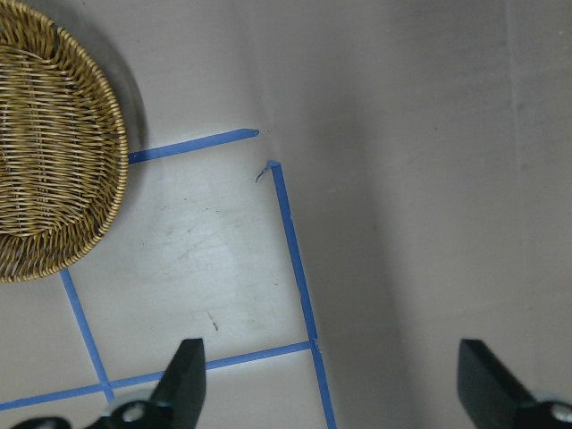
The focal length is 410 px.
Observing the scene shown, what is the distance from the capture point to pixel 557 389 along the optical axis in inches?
18.65

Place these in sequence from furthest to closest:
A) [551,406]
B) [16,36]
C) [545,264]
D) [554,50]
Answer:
[545,264] → [554,50] → [16,36] → [551,406]

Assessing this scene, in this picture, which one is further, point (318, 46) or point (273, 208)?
point (273, 208)

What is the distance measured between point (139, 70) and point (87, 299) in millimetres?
238

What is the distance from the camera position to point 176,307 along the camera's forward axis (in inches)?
17.11

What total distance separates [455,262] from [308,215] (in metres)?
0.162

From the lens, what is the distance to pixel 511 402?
10.9 cm

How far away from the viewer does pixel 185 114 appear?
390 millimetres

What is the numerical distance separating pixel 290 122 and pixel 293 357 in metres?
0.249

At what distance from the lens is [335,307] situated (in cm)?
44.0

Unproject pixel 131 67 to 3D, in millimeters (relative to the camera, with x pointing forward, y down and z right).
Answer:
(378, -136, -143)

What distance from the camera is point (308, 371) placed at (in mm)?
457

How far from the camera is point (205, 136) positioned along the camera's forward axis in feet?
1.295

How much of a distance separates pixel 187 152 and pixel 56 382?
11.57 inches

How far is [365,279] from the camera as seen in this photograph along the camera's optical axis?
0.434 meters

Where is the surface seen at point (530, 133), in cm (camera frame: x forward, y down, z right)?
(40.5, -8.1, 23.7)

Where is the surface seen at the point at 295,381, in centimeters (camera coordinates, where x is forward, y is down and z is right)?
(45.9, 18.3, 0.8)

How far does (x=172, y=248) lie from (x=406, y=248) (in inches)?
9.42

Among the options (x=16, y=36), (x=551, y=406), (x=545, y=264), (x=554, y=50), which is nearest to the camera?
(x=551, y=406)

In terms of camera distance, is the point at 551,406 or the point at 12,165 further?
the point at 12,165

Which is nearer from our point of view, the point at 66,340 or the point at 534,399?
the point at 534,399

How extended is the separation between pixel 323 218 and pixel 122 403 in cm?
29.6

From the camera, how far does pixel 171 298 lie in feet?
1.419
